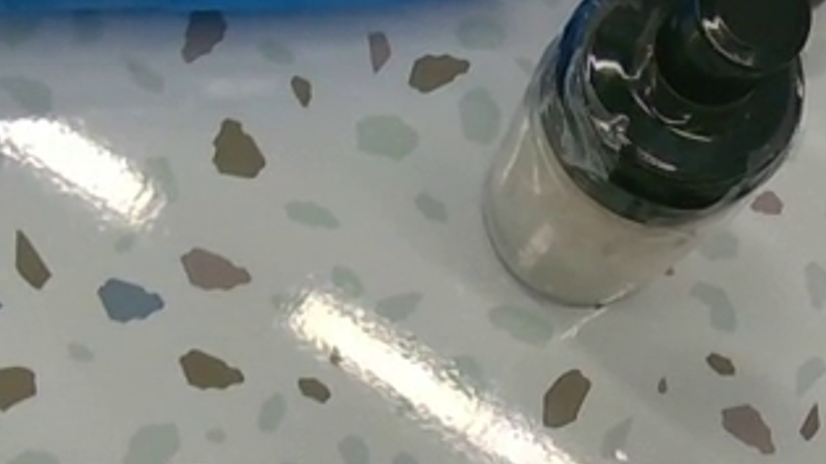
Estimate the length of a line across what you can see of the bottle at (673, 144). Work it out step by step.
Actual size ≈ 5.3 cm
Edge pixels: (563, 35), (734, 205)
Size in the image = √((734 − 563)² + (205 − 35)²) = 241 px
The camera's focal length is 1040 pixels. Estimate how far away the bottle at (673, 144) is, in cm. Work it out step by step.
Distance from the camera = focal length × actual size ÷ size in the image = 1040 × 5.3 ÷ 241 = 22.9 cm
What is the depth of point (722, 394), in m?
0.337
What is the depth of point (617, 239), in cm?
25.8
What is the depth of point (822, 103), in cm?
35.6
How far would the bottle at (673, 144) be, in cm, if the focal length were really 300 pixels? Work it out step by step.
Distance from the camera = focal length × actual size ÷ size in the image = 300 × 5.3 ÷ 241 = 6.6 cm
